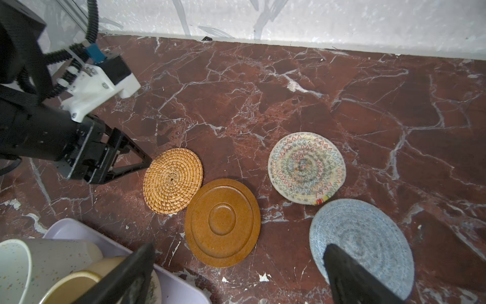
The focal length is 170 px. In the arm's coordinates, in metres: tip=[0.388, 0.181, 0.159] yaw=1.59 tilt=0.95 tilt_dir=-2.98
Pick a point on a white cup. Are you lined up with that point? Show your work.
White cup: at (36, 261)
Spot straight below the gripper: (260, 249)
Error right in the picture ≈ -0.224 m
Error up in the picture ≈ -0.012 m
Picture right, in the arm's axes = (cos(yaw), sin(yaw)) = (cos(1.59), sin(1.59)) = (-0.019, 1.000)
Picture up, in the arm's axes = (-sin(yaw), cos(yaw)) = (-1.000, -0.019)
Move = error right × picture right + error up × picture up = -0.224 × (-0.019, 1.000) + (-0.012) × (-1.000, -0.019) = (0.016, -0.224) m
New position = tip + move = (0.388, 0.181) + (0.016, -0.224) = (0.404, -0.043) m
Distance to move = √(0.016² + (-0.224)²) = 0.225 m
Lined up (within 0.02 m)? 0.225 ≥ 0.02, so no
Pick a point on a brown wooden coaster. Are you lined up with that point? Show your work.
Brown wooden coaster: at (221, 225)
Spot straight below the gripper: (260, 249)
Error right in the picture ≈ -0.052 m
Error up in the picture ≈ 0.027 m
Picture right, in the arm's axes = (cos(yaw), sin(yaw)) = (cos(1.59), sin(1.59)) = (-0.019, 1.000)
Picture up, in the arm's axes = (-sin(yaw), cos(yaw)) = (-1.000, -0.019)
Move = error right × picture right + error up × picture up = -0.052 × (-0.019, 1.000) + 0.027 × (-1.000, -0.019) = (-0.026, -0.053) m
New position = tip + move = (0.388, 0.181) + (-0.026, -0.053) = (0.362, 0.128) m
Distance to move = √((-0.026)² + (-0.053)²) = 0.059 m
Lined up (within 0.02 m)? 0.059 ≥ 0.02, so no
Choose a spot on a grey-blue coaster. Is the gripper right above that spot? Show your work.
Grey-blue coaster: at (350, 224)
Spot straight below the gripper: (260, 249)
Error right in the picture ≈ 0.114 m
Error up in the picture ≈ 0.026 m
Picture right, in the arm's axes = (cos(yaw), sin(yaw)) = (cos(1.59), sin(1.59)) = (-0.019, 1.000)
Picture up, in the arm's axes = (-sin(yaw), cos(yaw)) = (-1.000, -0.019)
Move = error right × picture right + error up × picture up = 0.114 × (-0.019, 1.000) + 0.026 × (-1.000, -0.019) = (-0.028, 0.114) m
New position = tip + move = (0.388, 0.181) + (-0.028, 0.114) = (0.360, 0.295) m
Distance to move = √((-0.028)² + 0.114²) = 0.117 m
Lined up (within 0.02 m)? 0.117 ≥ 0.02, so no
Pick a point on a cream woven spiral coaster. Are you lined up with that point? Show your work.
Cream woven spiral coaster: at (173, 179)
Spot straight below the gripper: (260, 249)
Error right in the picture ≈ -0.139 m
Error up in the picture ≈ 0.095 m
Picture right, in the arm's axes = (cos(yaw), sin(yaw)) = (cos(1.59), sin(1.59)) = (-0.019, 1.000)
Picture up, in the arm's axes = (-sin(yaw), cos(yaw)) = (-1.000, -0.019)
Move = error right × picture right + error up × picture up = -0.139 × (-0.019, 1.000) + 0.095 × (-1.000, -0.019) = (-0.092, -0.141) m
New position = tip + move = (0.388, 0.181) + (-0.092, -0.141) = (0.296, 0.040) m
Distance to move = √((-0.092)² + (-0.141)²) = 0.168 m
Lined up (within 0.02 m)? 0.168 ≥ 0.02, so no
